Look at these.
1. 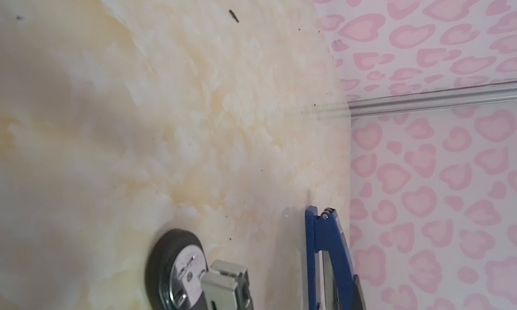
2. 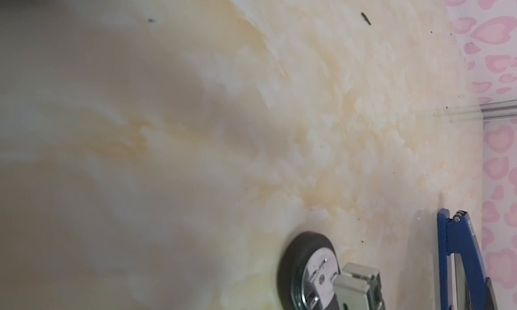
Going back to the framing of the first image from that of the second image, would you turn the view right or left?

Right

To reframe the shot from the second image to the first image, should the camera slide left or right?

Right

